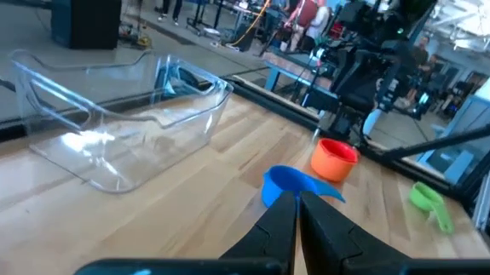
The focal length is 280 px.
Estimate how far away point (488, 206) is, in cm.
64.6
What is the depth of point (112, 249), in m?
0.26
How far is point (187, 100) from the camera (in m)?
0.63
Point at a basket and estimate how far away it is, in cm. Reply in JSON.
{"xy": [118, 119], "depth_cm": 26.8}
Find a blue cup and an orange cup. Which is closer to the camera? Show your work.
Blue cup: pixel (285, 179), depth ≈ 42.7 cm
Orange cup: pixel (334, 160), depth ≈ 52.2 cm
Depths: 42.7 < 52.2
Closer to the camera: blue cup
